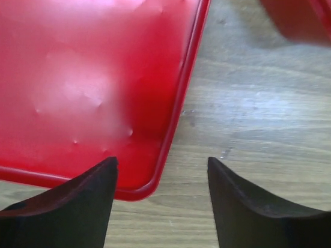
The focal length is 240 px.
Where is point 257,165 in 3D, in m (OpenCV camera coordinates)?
(0.079, 0.036, 0.197)

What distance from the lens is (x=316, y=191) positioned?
0.21 metres

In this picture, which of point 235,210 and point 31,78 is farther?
point 31,78

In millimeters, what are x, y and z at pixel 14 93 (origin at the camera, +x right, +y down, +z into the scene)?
(-108, -21, 169)

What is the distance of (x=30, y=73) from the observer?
164mm

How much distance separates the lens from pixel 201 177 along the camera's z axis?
0.20m

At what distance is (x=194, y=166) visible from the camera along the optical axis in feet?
0.64

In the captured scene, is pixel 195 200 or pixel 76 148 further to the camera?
pixel 195 200

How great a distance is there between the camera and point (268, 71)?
0.17 m

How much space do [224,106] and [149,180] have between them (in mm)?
87

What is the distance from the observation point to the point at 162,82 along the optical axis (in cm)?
16.8

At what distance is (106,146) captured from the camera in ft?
0.61

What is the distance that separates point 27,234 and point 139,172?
0.14 m

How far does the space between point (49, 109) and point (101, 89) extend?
4.2 centimetres

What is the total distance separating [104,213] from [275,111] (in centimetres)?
14.1

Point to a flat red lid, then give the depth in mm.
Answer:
[85,65], 163 mm

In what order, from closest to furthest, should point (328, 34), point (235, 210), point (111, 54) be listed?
point (235, 210), point (328, 34), point (111, 54)

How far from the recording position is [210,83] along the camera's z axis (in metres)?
0.17
